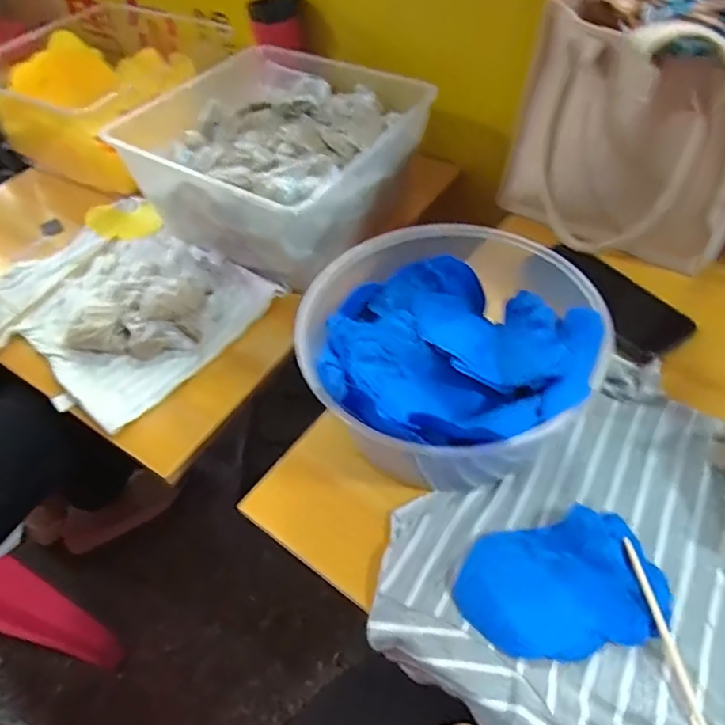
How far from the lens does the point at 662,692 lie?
333mm

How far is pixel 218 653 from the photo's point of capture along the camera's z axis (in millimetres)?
880

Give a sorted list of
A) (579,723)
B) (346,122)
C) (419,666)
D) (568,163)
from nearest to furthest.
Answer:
1. (579,723)
2. (419,666)
3. (568,163)
4. (346,122)

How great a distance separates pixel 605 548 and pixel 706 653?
8.2cm

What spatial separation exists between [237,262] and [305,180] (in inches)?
5.11

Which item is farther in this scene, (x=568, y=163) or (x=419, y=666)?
(x=568, y=163)

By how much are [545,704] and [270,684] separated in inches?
25.30

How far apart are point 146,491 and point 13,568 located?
0.908ft

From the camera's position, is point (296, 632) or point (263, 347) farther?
point (296, 632)

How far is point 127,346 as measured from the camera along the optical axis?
0.599 metres

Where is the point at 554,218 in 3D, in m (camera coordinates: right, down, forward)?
(0.179, -0.135, 0.510)

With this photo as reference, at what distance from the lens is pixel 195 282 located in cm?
62.6

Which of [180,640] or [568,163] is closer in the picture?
[568,163]

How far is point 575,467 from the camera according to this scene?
1.423ft

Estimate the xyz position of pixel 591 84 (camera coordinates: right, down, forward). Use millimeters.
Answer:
(201, -244, 478)

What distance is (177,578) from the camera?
950mm

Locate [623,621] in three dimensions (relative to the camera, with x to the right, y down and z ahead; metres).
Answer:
(0.170, 0.169, 0.356)

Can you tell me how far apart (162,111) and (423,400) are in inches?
21.00

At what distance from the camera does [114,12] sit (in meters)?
0.972

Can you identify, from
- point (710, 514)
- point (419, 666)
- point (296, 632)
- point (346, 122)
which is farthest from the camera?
point (296, 632)

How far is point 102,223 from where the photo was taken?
76.9 cm

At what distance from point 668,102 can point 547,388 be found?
24.9 cm

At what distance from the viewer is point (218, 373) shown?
60.5 cm
